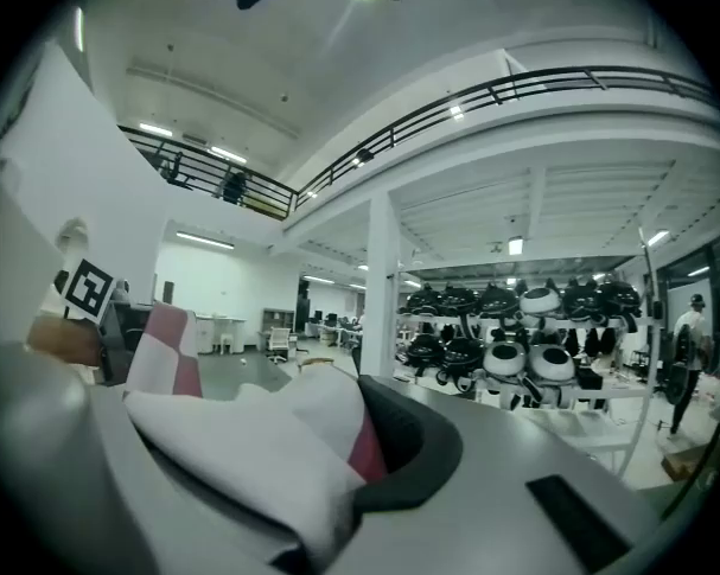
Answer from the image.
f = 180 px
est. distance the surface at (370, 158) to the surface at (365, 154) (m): 0.11
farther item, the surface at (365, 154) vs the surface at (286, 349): surface at (286, 349)
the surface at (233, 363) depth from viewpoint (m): 2.74
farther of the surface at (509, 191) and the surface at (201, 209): surface at (201, 209)
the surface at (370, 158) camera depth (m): 2.38
